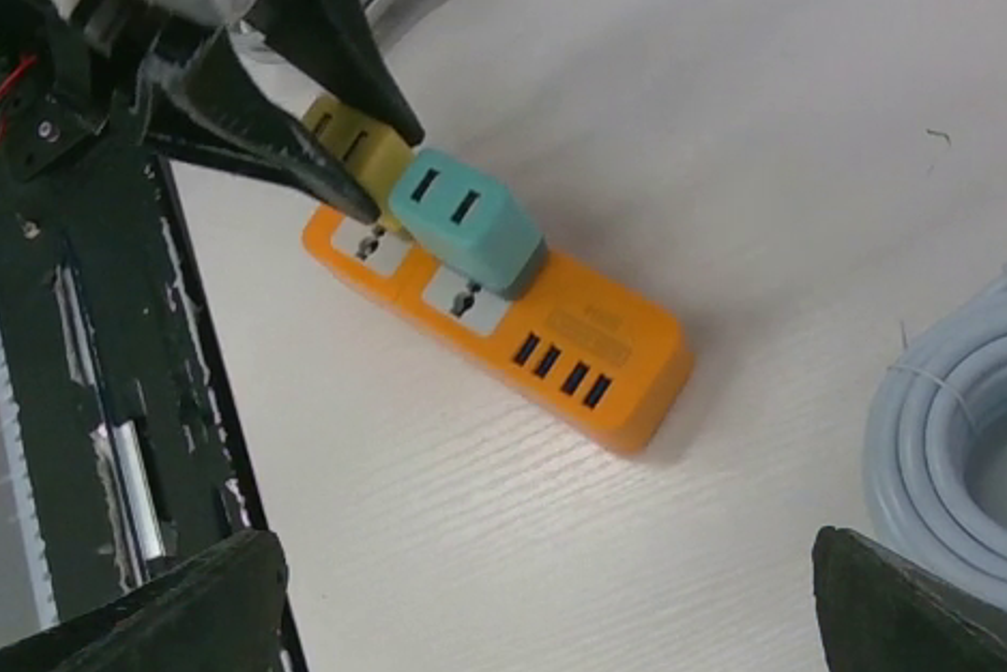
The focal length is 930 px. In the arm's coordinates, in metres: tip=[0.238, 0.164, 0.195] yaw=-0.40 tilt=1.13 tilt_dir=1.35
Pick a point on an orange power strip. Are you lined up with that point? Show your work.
Orange power strip: at (578, 342)
Going straight down, the gripper lands at: (738, 595)
Offset right in the image ≈ -0.046 m
Offset up in the image ≈ 0.086 m
Image right, in the arm's axes = (cos(yaw), sin(yaw)) = (cos(-0.40), sin(-0.40)) = (0.921, -0.389)
Image up, in the arm's axes = (-sin(yaw), cos(yaw)) = (0.389, 0.921)
Move = offset right * image right + offset up * image up = -0.046 * (0.921, -0.389) + 0.086 * (0.389, 0.921) = (-0.009, 0.097) m
Goal = tip + move = (0.238, 0.164) + (-0.009, 0.097) = (0.229, 0.261) m
Distance to move = sqrt((-0.009)^2 + 0.097^2) = 0.097 m
Lined up (within 0.02 m)? 0.097 >= 0.02, so no
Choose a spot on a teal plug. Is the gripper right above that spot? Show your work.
Teal plug: at (458, 211)
Going straight down, the gripper lands at: (738, 595)
Offset right in the image ≈ -0.071 m
Offset up in the image ≈ 0.120 m
Image right, in the arm's axes = (cos(yaw), sin(yaw)) = (cos(-0.40), sin(-0.40)) = (0.921, -0.389)
Image up, in the arm's axes = (-sin(yaw), cos(yaw)) = (0.389, 0.921)
Move = offset right * image right + offset up * image up = -0.071 * (0.921, -0.389) + 0.120 * (0.389, 0.921) = (-0.019, 0.138) m
Goal = tip + move = (0.238, 0.164) + (-0.019, 0.138) = (0.219, 0.302) m
Distance to move = sqrt((-0.019)^2 + 0.138^2) = 0.139 m
Lined up (within 0.02 m)? 0.139 >= 0.02, so no
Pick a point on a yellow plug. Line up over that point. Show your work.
Yellow plug: at (363, 142)
Going straight down, the gripper lands at: (738, 595)
Offset right in the image ≈ -0.107 m
Offset up in the image ≈ 0.151 m
Image right, in the arm's axes = (cos(yaw), sin(yaw)) = (cos(-0.40), sin(-0.40)) = (0.921, -0.389)
Image up, in the arm's axes = (-sin(yaw), cos(yaw)) = (0.389, 0.921)
Move = offset right * image right + offset up * image up = -0.107 * (0.921, -0.389) + 0.151 * (0.389, 0.921) = (-0.040, 0.181) m
Goal = tip + move = (0.238, 0.164) + (-0.040, 0.181) = (0.198, 0.345) m
Distance to move = sqrt((-0.040)^2 + 0.181^2) = 0.185 m
Lined up before the move (within 0.02 m)? 0.185 >= 0.02, so no
